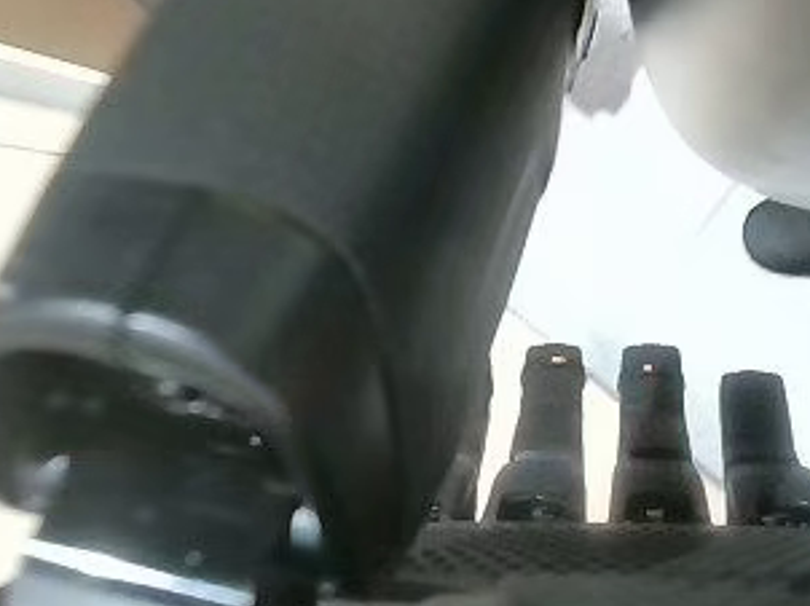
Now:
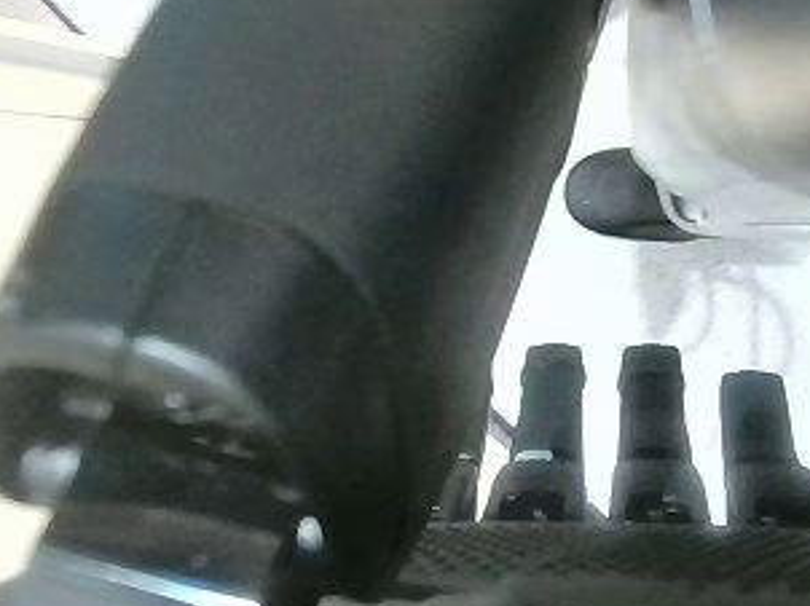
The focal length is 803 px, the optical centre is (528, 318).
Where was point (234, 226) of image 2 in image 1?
on the gripper
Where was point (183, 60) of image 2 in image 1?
on the gripper
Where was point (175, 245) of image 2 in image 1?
on the gripper
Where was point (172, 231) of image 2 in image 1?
on the gripper
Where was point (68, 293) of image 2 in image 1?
on the gripper
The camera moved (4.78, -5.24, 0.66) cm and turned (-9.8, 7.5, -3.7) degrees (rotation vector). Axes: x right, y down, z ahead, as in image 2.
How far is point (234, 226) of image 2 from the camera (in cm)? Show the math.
In image 1: it moves with the camera, so can't triangulate
Estimated depth ≈ 4.4 cm
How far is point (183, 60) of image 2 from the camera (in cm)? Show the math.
In image 1: it moves with the camera, so can't triangulate
Estimated depth ≈ 5.0 cm
